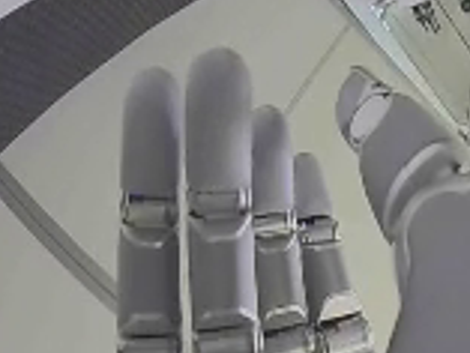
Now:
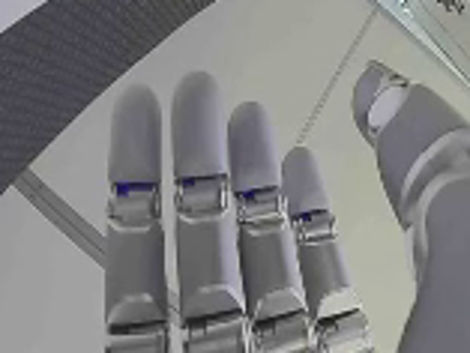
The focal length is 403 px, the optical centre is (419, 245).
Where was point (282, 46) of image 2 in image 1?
[252, 52]
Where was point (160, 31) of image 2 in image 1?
[121, 40]
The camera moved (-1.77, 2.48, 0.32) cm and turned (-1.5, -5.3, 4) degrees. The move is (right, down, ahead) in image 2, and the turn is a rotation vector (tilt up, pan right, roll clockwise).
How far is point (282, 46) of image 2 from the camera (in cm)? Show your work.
In image 1: (252, 52)
Lens distortion: too large to triangulate
Depth ~ 119.7 cm
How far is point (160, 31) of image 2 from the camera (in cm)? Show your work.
In image 1: (121, 40)
Lens distortion: too large to triangulate
Depth ~ 38.5 cm
